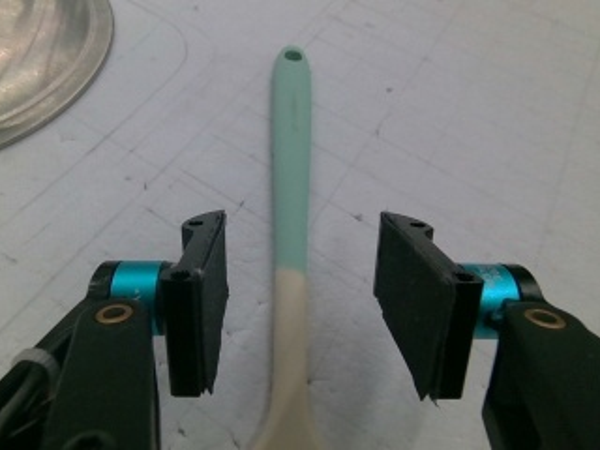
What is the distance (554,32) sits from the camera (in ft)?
0.739

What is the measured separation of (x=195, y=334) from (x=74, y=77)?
130mm

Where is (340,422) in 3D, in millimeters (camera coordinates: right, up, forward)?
(11, -53, 110)

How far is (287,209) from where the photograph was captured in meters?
0.136

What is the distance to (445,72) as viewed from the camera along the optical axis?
0.635 ft

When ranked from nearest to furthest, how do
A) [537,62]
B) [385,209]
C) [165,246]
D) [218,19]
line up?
[165,246]
[385,209]
[218,19]
[537,62]

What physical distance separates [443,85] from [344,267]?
0.106 metres

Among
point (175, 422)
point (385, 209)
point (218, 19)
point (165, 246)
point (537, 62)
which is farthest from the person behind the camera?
point (537, 62)

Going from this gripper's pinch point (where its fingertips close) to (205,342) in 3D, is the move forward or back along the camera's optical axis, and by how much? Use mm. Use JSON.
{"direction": "back", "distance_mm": 40}

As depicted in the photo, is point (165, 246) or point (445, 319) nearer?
point (445, 319)

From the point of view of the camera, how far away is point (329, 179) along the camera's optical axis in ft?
0.495

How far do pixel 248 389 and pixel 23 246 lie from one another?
81 millimetres

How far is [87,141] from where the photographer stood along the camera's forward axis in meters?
0.141

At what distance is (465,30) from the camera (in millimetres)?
214

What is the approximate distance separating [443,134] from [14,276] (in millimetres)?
164

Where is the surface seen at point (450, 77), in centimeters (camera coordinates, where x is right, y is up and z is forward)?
(6.8, 6.7, 19.2)

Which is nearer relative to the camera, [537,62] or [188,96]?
[188,96]

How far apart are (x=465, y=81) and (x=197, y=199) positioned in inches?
5.36

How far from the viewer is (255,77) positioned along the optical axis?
171 millimetres

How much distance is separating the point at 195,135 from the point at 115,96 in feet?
0.123

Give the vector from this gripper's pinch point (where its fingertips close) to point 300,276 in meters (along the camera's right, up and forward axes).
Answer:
(0.001, -0.009, 0.013)

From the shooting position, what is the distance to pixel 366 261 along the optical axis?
0.448 feet

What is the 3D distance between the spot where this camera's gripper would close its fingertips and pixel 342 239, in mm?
29

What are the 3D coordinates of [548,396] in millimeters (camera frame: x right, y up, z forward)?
(33, -23, 57)

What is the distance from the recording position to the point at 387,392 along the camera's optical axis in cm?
11.7

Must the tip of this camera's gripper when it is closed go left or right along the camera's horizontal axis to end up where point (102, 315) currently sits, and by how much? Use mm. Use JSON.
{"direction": "left", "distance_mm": 33}
